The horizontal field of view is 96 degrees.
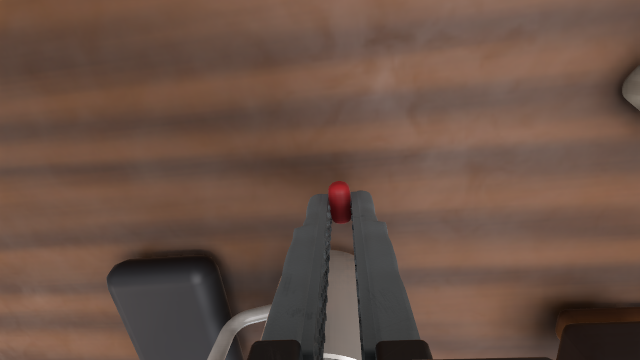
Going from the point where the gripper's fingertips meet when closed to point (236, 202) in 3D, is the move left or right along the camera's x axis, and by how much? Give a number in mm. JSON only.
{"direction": "left", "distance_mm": 76}

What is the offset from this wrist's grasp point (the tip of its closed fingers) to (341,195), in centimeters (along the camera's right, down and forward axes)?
(-0.1, -0.7, -1.5)

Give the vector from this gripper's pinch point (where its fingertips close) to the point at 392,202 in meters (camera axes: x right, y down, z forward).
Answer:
(0.041, 0.002, 0.047)

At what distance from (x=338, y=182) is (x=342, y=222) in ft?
0.072

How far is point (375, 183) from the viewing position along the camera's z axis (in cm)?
21.0

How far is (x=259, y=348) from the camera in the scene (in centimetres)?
7.0

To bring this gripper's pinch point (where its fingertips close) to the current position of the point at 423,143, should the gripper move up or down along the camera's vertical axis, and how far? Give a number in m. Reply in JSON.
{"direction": "up", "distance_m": 0.040}

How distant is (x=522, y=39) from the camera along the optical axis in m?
0.172

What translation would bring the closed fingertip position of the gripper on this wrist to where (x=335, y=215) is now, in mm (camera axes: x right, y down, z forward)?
(-4, 4, -10)

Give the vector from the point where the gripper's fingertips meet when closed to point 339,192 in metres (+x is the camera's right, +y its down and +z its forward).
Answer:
(-0.002, -0.008, -0.015)

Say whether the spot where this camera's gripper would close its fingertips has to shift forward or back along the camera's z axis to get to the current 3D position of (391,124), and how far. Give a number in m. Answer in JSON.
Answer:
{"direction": "forward", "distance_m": 0.028}

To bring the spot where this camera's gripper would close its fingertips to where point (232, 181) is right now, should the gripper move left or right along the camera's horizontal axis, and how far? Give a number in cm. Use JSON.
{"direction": "left", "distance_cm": 7.7}

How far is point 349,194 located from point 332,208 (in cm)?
1.2

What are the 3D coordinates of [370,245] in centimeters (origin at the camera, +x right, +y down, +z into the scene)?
(1.9, 2.5, 11.0)

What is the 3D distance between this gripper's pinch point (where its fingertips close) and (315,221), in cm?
3.7

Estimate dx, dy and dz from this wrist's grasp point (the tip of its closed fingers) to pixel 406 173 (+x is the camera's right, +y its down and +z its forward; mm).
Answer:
(49, -19, 39)

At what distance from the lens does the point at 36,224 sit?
0.243m

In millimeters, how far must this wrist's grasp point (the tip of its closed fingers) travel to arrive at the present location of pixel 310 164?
52

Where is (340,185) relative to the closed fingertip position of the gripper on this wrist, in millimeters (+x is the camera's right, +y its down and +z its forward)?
(-1, -12, -14)
